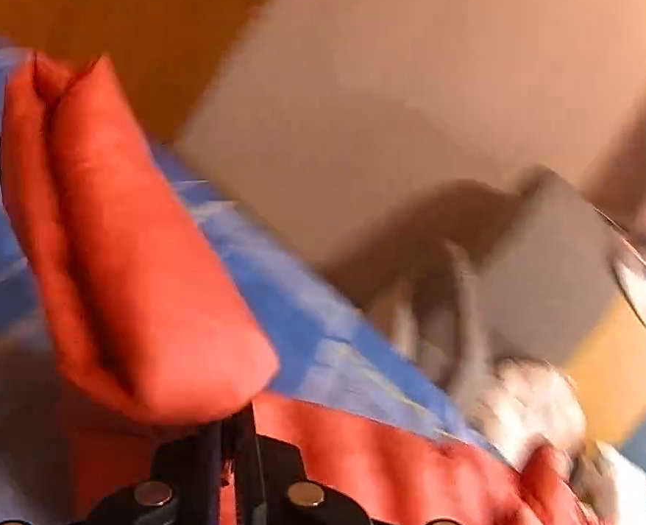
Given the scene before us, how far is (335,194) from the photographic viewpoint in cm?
139.5

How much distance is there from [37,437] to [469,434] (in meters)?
0.443

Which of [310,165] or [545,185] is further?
[310,165]

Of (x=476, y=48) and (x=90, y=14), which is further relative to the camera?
(x=476, y=48)

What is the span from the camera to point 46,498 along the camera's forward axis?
0.517 ft

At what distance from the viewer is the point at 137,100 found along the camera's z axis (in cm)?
101.7

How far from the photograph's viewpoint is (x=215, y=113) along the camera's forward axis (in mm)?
1373

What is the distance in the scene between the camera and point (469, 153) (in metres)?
1.277

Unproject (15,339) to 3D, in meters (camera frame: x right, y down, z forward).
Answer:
(-0.165, 0.040, 0.203)

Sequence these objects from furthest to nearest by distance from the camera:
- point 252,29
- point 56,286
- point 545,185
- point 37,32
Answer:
point 252,29, point 545,185, point 37,32, point 56,286

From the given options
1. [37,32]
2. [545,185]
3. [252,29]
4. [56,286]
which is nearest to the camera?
[56,286]

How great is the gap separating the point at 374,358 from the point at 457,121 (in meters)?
1.021

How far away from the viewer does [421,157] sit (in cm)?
131.0

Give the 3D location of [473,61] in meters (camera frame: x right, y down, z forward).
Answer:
(0.461, -0.575, 1.185)

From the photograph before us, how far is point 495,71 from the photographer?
3.875ft

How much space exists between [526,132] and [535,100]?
0.101 meters

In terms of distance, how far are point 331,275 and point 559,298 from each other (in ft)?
2.392

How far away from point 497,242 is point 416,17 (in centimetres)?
67.6

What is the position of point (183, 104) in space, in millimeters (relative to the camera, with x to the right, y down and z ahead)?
(-393, -474, 1250)

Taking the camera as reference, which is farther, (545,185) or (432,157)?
(432,157)

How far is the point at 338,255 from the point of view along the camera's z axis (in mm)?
1454

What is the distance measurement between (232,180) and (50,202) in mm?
1384

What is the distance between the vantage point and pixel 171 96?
3.809 ft
